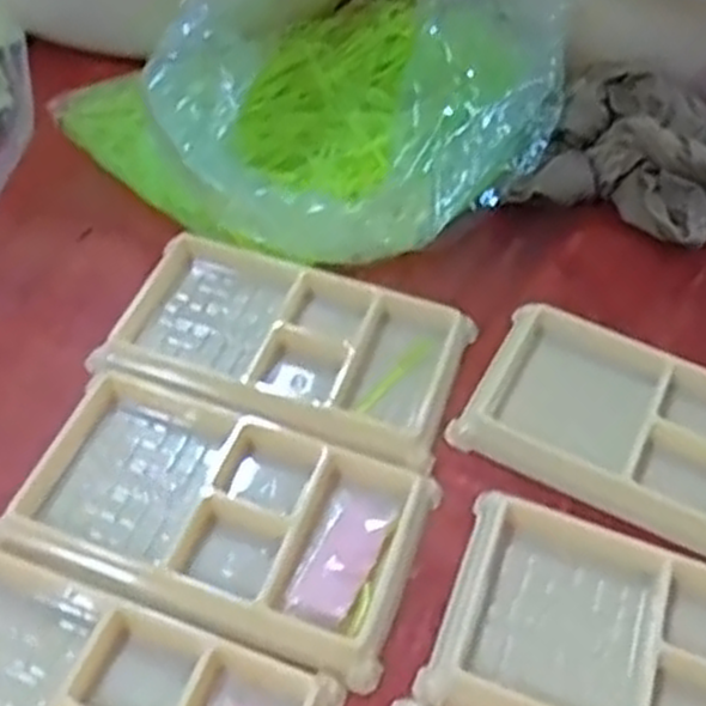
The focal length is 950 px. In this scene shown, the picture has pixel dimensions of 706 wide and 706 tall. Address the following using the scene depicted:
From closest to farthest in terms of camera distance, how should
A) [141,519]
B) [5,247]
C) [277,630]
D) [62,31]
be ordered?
[277,630] < [141,519] < [5,247] < [62,31]

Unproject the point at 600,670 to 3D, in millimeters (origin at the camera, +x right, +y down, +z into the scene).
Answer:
(79, 101, 310)

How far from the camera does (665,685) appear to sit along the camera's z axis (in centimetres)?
30.4

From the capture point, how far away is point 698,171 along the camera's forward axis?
425mm

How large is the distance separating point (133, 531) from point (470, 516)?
11.9cm

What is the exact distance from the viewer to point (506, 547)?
0.333 metres

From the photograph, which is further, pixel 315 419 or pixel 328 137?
pixel 328 137

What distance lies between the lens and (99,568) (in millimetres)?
312

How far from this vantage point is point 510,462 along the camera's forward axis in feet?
1.172

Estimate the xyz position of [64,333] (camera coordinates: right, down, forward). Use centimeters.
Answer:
(-11.9, -0.8, 38.6)

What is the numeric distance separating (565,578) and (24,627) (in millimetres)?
181

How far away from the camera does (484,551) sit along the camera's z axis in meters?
0.324

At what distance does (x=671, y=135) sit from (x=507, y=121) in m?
0.079

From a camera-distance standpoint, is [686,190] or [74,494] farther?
[686,190]

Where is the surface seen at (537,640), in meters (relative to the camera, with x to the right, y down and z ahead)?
(0.060, 0.094, 0.314)

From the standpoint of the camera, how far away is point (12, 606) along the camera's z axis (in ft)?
1.021

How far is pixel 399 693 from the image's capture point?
30.1 centimetres

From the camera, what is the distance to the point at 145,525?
33.0cm

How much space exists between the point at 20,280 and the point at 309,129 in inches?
5.92

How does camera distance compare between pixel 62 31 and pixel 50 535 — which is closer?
pixel 50 535

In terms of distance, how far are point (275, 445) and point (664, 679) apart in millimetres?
150

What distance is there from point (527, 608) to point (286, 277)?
17.1 cm

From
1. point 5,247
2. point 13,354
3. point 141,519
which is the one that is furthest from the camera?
point 5,247
